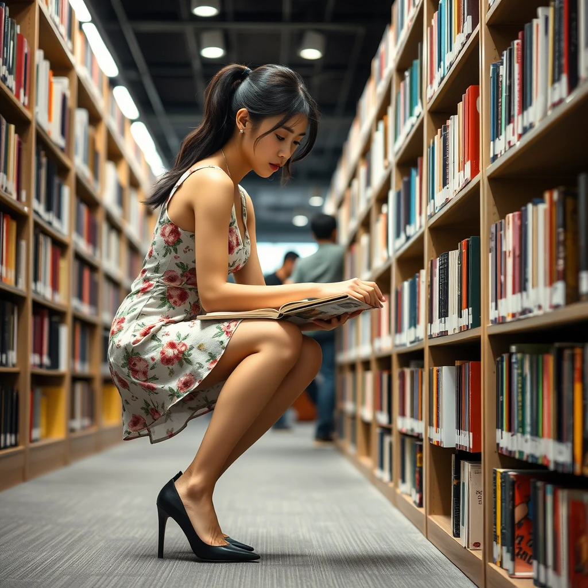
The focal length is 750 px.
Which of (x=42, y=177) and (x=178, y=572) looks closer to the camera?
(x=178, y=572)

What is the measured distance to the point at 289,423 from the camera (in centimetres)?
807

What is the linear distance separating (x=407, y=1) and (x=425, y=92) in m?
0.59

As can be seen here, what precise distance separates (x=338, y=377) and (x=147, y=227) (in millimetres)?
2663

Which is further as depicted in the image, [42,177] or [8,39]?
[42,177]

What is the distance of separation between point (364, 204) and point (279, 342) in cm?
251

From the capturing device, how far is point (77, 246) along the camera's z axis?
13.1ft

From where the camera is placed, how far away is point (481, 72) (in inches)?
64.4

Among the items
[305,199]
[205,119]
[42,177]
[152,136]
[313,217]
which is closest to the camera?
[205,119]

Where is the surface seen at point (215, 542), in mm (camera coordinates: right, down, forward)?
(-174, 546, 1645)

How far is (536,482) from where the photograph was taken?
128 cm

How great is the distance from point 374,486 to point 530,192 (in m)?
1.92

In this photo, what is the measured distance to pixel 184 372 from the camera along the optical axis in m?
1.68

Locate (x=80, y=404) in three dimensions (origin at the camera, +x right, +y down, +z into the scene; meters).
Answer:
(-1.22, 0.63, 4.27)

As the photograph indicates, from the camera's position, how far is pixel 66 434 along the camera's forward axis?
12.4 feet

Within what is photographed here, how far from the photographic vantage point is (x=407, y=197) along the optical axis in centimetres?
271

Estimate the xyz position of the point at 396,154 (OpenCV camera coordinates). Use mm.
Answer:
(400, -545, 2914)

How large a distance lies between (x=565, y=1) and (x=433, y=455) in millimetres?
1301

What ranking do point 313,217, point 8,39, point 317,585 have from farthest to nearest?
point 313,217, point 8,39, point 317,585

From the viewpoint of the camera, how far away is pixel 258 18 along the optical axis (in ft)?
17.7

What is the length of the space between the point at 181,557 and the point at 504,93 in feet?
4.09

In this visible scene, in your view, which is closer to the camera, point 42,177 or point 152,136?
point 42,177

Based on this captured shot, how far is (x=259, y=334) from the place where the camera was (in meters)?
1.66
